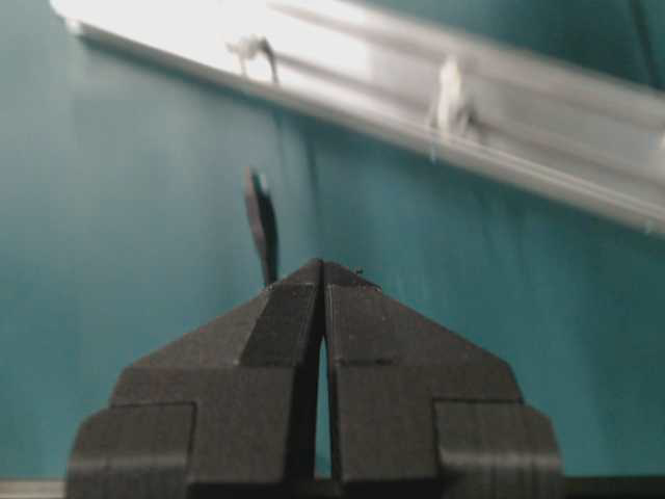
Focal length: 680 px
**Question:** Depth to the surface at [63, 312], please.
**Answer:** Its depth is about 0.383 m.

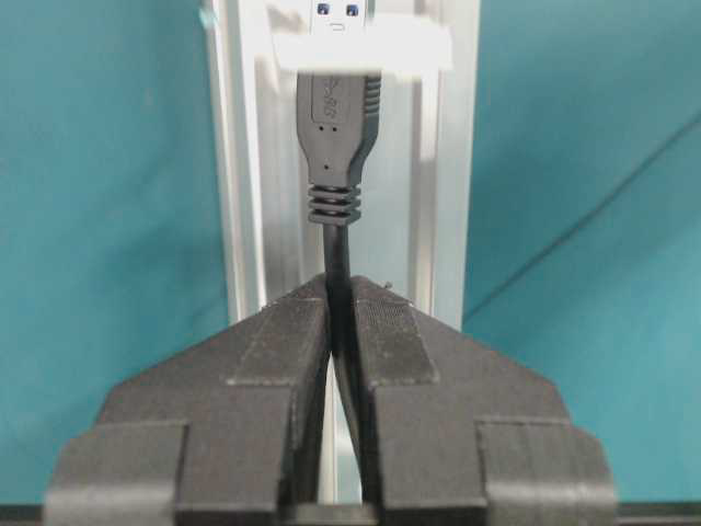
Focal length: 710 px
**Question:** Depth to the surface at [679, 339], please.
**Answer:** Its depth is about 0.301 m.

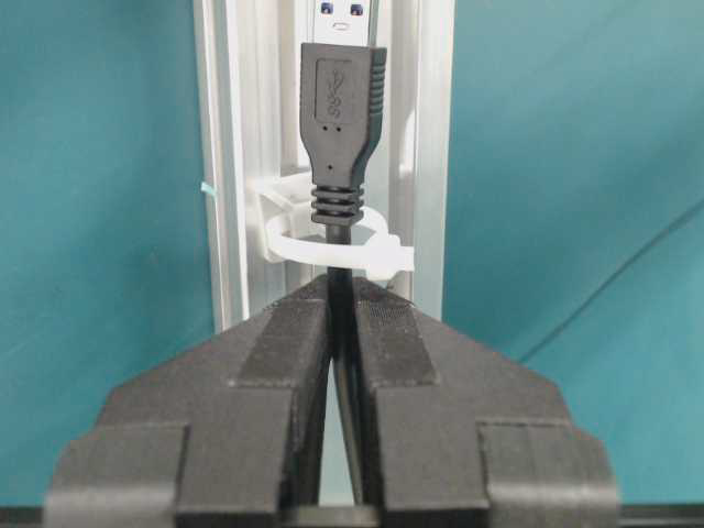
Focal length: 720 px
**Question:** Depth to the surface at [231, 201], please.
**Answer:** Its depth is about 0.172 m.

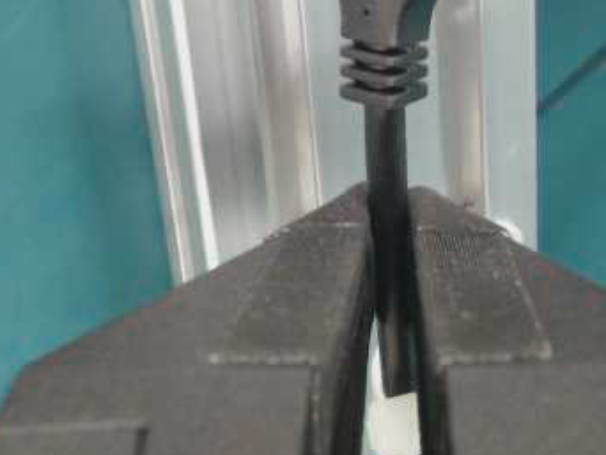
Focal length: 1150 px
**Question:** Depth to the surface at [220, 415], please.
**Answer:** Its depth is about 0.079 m.

